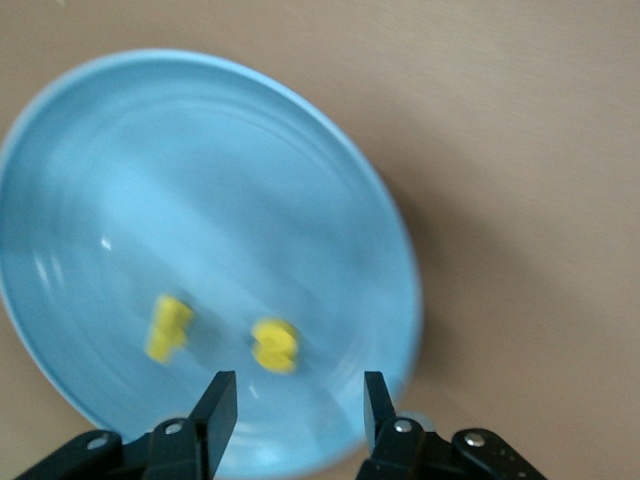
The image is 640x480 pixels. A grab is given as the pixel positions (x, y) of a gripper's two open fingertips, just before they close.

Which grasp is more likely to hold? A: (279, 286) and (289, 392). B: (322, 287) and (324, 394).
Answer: A

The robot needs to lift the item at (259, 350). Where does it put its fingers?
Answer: [[238, 338], [320, 345]]

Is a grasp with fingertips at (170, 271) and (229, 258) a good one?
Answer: No

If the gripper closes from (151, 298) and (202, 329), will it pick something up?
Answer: Yes

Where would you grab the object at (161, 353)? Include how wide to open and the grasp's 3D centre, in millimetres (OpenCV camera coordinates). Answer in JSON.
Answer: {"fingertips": [[146, 311], [205, 330]], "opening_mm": 32, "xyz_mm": [-73, 38, 191]}

